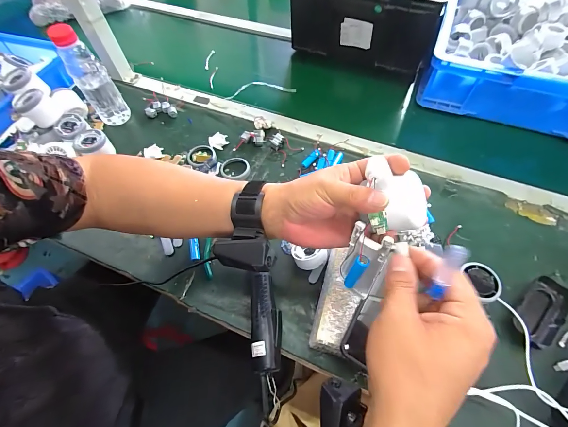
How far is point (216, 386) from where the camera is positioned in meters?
0.540

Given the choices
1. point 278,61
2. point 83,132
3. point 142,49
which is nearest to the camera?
point 83,132

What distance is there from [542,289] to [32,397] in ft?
2.100

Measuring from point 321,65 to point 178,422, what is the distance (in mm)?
857

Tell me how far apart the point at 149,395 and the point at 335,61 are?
853mm

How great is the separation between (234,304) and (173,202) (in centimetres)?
20.8

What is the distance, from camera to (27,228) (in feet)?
0.923

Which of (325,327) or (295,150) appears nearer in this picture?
(325,327)

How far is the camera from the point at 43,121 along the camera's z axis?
1.818 ft

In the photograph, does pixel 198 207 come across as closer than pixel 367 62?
Yes

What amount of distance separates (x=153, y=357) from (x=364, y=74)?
0.819 m

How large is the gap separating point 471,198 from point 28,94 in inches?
33.38

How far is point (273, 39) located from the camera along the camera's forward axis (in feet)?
2.742

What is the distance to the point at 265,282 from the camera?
433mm

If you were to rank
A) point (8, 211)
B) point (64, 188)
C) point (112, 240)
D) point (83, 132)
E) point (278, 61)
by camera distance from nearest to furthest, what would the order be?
point (8, 211) < point (64, 188) < point (112, 240) < point (83, 132) < point (278, 61)

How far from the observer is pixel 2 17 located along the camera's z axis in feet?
3.087

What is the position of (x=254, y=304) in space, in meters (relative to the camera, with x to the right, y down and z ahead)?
(-0.043, 0.134, 0.422)

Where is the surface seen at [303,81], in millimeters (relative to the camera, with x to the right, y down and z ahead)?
(58, -390, 850)

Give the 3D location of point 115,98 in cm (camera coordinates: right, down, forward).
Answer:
(-37.9, -25.8, 64.8)

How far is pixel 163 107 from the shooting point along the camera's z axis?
666mm

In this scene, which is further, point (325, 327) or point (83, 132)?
point (83, 132)

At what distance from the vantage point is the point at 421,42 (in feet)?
2.134

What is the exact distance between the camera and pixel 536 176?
0.711 metres
